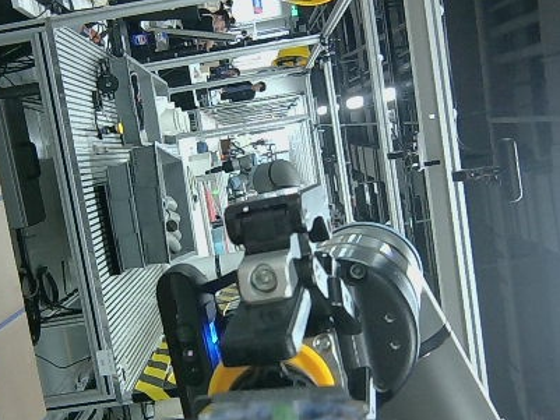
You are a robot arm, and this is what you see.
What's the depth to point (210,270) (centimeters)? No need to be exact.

33

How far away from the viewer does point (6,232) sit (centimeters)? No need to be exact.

123

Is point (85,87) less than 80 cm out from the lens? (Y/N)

N.

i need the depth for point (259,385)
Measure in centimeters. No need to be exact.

19

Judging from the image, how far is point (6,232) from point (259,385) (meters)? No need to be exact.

1.16

